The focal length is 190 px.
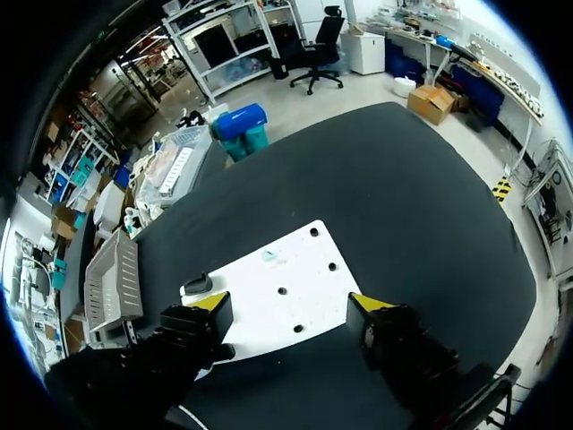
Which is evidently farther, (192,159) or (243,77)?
(243,77)

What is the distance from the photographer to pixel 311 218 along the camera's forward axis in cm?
31.3

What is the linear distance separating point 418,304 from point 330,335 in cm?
13.9

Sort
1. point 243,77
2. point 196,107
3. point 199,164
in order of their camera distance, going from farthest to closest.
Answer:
1. point 196,107
2. point 243,77
3. point 199,164

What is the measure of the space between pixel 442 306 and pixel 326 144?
1.245 feet

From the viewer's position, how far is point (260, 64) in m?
2.059

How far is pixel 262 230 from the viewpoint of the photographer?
326 mm

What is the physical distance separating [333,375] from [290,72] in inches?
129.96

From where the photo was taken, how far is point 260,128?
1.172 metres

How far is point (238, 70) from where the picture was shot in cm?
207.8

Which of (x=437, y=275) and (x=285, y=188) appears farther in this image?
(x=285, y=188)

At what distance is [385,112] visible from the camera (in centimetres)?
38.3

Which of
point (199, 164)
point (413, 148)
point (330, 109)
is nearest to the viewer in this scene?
point (413, 148)

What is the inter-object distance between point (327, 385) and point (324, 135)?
18.77 inches

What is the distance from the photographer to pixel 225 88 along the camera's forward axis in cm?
222.6

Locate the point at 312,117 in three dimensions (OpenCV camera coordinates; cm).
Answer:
(20.8, -102.7, 159.5)

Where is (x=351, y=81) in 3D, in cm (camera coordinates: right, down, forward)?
(76.7, -180.8, 177.3)

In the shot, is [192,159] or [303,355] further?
[192,159]

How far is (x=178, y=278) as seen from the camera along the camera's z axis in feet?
1.091

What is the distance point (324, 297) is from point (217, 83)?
3241 mm

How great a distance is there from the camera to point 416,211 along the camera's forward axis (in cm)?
26.9

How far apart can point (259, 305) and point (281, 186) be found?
0.216 metres

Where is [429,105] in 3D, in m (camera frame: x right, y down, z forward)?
(1.292, -1.114, 1.127)
